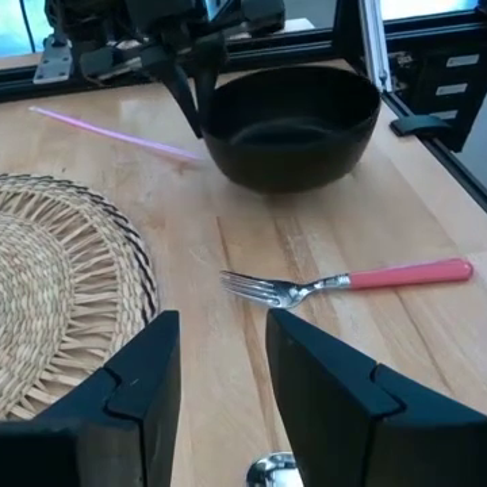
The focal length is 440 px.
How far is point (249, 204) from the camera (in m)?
0.416
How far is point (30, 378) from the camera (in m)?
0.300
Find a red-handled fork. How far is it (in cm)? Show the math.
Location: (276, 292)
Edges: (231, 290), (469, 278)
Size in the image = √((469 - 231)² + (290 - 278)²) = 238 px
True size ≈ 17.9 cm
Distance from the camera = focal length · true size / size in the image = 440 · 17.9 / 238 = 33.1 cm
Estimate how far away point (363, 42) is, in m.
0.601
